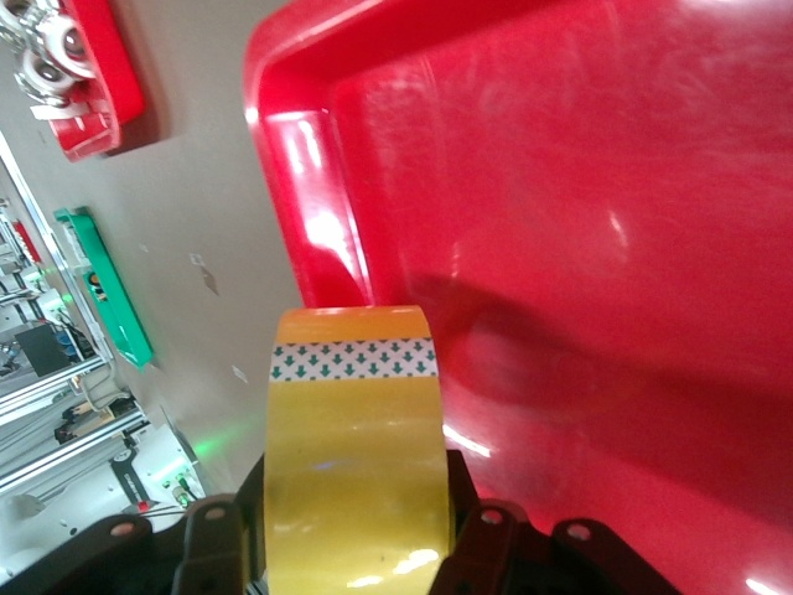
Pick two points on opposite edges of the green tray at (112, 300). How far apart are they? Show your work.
True size ≈ 30.3 cm
Edges: (71, 213), (141, 366)
Size in pixels = √((141 − 71)² + (366 − 213)²) = 168 px
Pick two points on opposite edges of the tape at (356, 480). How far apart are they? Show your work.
True size ≈ 4.6 cm
Edges: (266, 455), (443, 449)
Size in pixels = √((443 − 266)² + (455 − 449)²) = 177 px
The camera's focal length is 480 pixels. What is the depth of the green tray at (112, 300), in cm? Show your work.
Depth = focal length × true size / size in pixels = 480 × 30.3 / 168 = 86.6 cm
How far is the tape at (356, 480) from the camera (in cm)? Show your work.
Depth = focal length × true size / size in pixels = 480 × 4.6 / 177 = 12.5 cm
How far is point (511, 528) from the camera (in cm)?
11.0
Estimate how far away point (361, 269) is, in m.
0.241
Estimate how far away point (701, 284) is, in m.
0.127
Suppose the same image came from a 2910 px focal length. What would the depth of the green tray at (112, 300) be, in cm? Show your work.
Depth = focal length × true size / size in pixels = 2910 × 30.3 / 168 = 524.8 cm
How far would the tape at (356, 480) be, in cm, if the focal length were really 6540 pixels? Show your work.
Depth = focal length × true size / size in pixels = 6540 × 4.6 / 177 = 170.0 cm
